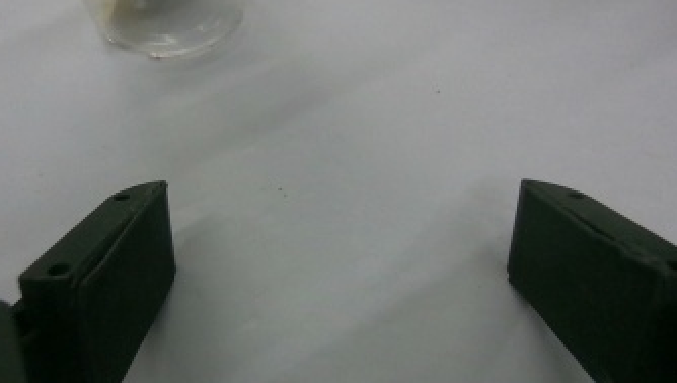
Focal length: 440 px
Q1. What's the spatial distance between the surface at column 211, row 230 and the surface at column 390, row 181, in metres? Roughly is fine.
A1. The distance is about 0.05 metres.

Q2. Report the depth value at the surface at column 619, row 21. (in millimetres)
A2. Looks like 155 millimetres.

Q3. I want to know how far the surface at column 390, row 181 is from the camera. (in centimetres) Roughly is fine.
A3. About 12 centimetres.

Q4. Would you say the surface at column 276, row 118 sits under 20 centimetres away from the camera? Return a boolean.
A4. true

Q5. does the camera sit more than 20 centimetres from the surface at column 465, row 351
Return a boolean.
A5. false

